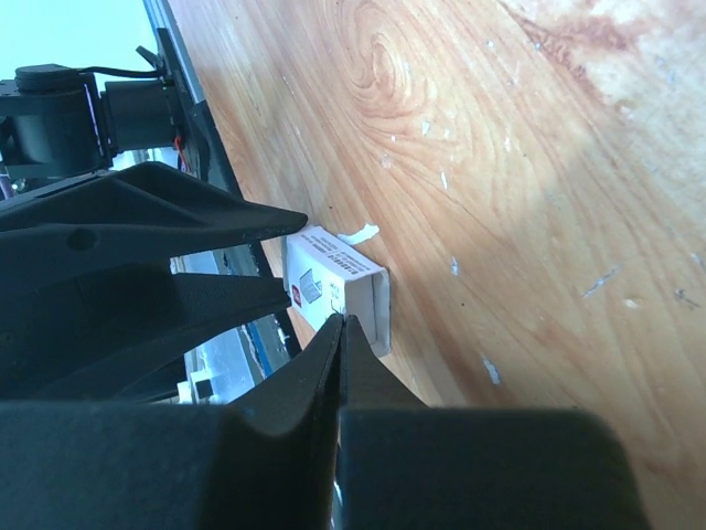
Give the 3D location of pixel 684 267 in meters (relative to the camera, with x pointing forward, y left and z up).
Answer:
(0.066, -0.048, 0.000)

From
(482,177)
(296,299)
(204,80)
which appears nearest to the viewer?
(482,177)

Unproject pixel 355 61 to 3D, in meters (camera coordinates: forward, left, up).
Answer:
(0.142, -0.001, 0.061)

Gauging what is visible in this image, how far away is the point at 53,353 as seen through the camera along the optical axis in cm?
17.4

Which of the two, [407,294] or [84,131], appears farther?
[84,131]

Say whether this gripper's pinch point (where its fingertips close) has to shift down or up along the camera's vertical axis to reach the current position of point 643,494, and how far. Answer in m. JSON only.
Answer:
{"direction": "down", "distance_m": 0.021}

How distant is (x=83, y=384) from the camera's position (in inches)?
6.84

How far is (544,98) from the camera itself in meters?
0.083

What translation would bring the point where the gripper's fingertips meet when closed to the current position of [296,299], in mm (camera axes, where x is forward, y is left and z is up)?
(44, 20, 5)

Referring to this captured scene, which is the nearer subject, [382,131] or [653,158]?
[653,158]

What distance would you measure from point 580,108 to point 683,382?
46mm

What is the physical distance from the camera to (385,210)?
143mm

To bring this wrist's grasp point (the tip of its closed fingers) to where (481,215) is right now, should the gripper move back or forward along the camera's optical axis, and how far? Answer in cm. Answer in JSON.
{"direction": "back", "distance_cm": 4.5}

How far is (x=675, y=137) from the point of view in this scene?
64 millimetres

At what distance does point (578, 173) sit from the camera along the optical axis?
3.12 inches

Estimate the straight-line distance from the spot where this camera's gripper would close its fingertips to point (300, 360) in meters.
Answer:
0.047

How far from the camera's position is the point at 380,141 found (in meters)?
0.139

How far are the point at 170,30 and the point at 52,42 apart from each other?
0.293 meters

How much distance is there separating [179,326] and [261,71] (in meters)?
0.125

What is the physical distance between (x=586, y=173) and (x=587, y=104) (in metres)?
0.011

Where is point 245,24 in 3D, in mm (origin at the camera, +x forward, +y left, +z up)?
(237, 54, 120)

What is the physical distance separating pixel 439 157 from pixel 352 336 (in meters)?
0.049

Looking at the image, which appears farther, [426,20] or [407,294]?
[407,294]

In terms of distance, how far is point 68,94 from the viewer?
38.5 centimetres

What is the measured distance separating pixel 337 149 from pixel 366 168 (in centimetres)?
2.3

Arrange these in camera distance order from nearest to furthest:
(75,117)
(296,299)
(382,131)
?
(382,131)
(296,299)
(75,117)

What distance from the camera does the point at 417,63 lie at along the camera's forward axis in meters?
0.114
